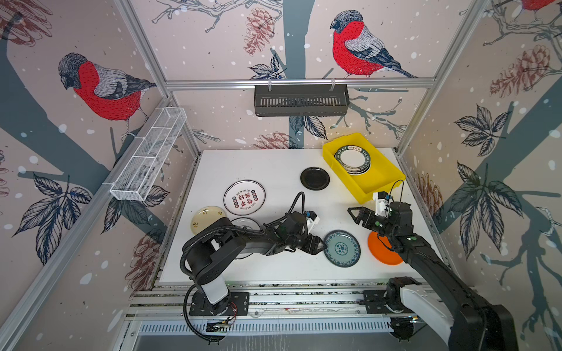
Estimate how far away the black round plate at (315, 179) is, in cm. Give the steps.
Real size: about 15.5 cm
Opposite edges: (300, 179), (330, 179)
Apparent size = 330 - 300 = 30 px
Focal length: about 210 px
Distance from the camera = focal length * real size / apparent size = 210 * 15.5 / 30 = 108.5 cm
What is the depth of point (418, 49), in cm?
88.7
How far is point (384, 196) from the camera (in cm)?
76.8
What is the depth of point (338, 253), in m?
0.860
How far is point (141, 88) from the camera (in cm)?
84.9
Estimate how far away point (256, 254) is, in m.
0.861
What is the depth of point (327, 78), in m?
0.978
